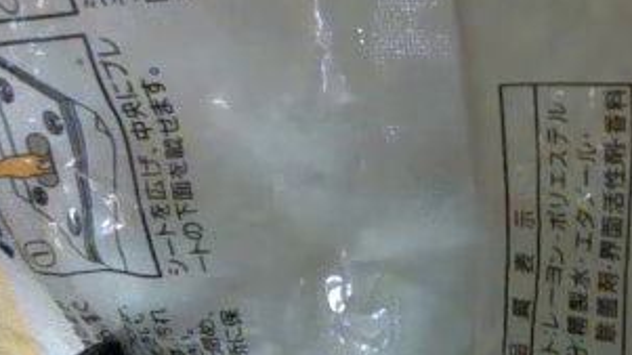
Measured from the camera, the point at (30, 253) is 9.7 cm away.
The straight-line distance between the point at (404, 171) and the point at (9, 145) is 4.7 cm.
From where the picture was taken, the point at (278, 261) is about 8.9 cm away.
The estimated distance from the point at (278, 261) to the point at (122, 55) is 3.1 cm.
